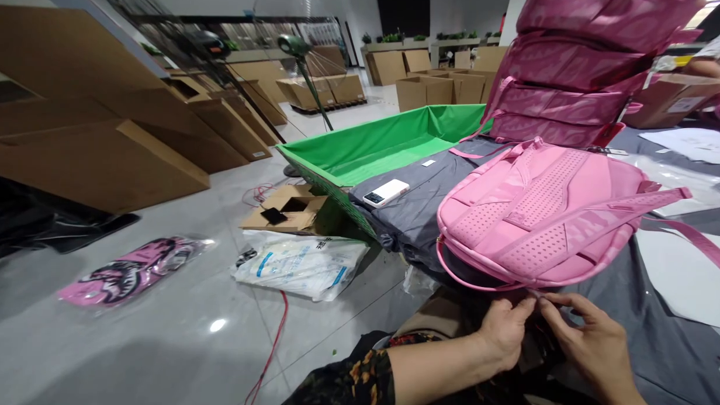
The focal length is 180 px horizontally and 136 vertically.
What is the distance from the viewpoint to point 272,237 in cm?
125.3

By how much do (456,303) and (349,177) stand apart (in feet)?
5.10

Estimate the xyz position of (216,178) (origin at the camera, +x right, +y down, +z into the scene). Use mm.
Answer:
(-1572, -380, 2784)

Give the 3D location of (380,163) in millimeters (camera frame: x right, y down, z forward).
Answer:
(221, -562, 2048)

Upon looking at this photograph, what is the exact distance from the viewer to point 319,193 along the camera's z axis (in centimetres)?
133.6

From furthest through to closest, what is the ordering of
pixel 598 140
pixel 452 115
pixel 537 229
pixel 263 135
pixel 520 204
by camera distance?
pixel 263 135
pixel 452 115
pixel 598 140
pixel 520 204
pixel 537 229

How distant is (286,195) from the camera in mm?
1380

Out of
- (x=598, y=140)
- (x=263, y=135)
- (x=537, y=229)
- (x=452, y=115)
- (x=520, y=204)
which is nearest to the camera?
(x=537, y=229)

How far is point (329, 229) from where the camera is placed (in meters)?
1.20

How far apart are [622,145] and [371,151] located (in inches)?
76.84

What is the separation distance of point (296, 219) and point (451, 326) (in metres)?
1.01

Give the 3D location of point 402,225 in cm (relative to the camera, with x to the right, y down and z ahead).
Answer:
(11.0, 8.2, 48.1)

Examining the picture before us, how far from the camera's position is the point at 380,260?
1.16 meters

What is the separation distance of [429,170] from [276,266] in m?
1.07

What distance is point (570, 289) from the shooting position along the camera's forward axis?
0.25m

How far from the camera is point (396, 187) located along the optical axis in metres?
0.58

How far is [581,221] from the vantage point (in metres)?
0.21

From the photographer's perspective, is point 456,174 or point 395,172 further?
point 395,172

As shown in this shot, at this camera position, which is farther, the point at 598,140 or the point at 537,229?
the point at 598,140

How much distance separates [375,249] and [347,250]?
0.628 feet

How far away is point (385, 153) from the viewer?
7.092 ft

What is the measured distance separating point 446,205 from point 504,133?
70.7 cm
